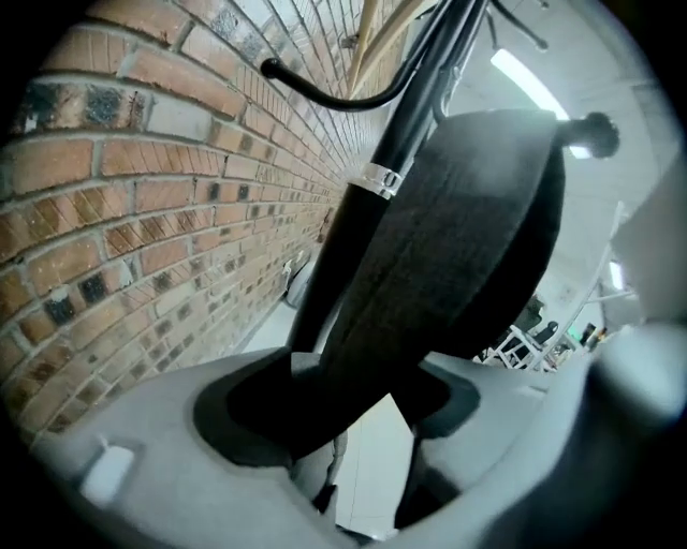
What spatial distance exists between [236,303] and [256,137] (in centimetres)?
59.8

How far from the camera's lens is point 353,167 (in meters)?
1.560

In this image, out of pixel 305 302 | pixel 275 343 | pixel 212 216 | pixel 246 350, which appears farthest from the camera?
pixel 275 343

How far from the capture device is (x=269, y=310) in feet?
3.582

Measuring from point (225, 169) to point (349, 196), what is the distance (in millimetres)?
346

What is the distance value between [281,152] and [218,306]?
0.551 m

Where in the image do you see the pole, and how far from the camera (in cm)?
(377, 182), 11.3 cm

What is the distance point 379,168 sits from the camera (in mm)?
111

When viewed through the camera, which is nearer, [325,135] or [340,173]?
[325,135]

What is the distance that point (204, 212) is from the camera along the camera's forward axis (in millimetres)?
279

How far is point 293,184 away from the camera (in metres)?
0.615

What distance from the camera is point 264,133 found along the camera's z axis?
0.311 metres

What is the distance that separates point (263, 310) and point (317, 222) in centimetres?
80.5

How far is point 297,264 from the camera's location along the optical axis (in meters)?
1.316

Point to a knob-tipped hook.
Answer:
(599,134)

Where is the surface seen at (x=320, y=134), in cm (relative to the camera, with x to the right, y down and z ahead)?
(-9.9, -59.6, 57.2)

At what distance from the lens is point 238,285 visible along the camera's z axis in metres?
0.565

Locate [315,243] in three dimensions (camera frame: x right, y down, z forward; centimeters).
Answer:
(-29.0, -29.1, 162.9)

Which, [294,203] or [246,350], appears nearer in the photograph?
[294,203]
